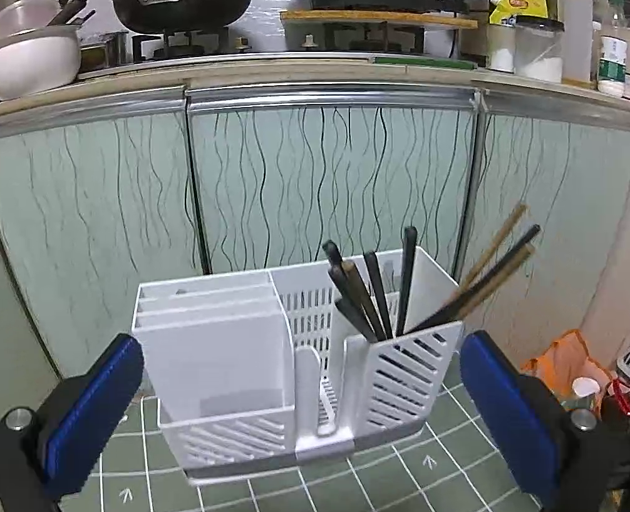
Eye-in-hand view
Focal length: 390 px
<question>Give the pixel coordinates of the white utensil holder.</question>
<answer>237,382</answer>
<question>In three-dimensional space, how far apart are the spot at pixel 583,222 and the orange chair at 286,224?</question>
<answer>Not in this picture.</answer>
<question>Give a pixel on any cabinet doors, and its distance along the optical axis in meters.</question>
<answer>331,188, 0.595 meters</answer>
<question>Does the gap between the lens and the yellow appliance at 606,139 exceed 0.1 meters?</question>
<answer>No yellow appliance in view.</answer>
